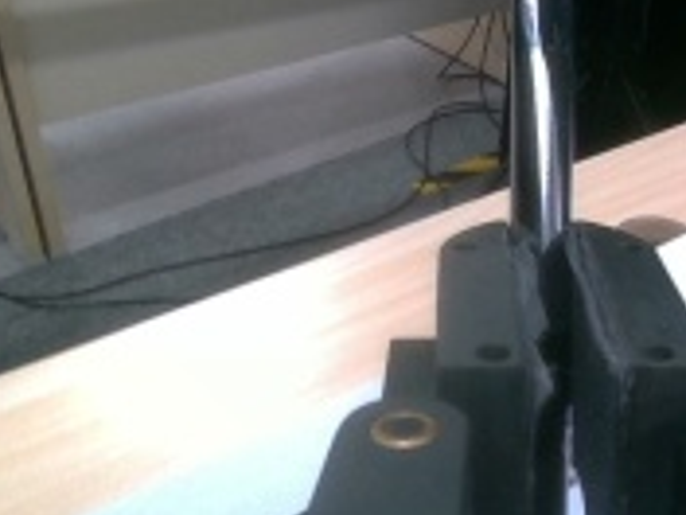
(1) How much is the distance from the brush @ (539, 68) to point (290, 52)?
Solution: Roughly 59.3 inches.
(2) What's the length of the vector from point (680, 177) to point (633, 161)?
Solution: Looks like 1.2 inches.
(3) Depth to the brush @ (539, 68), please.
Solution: Maybe 4.6 inches.
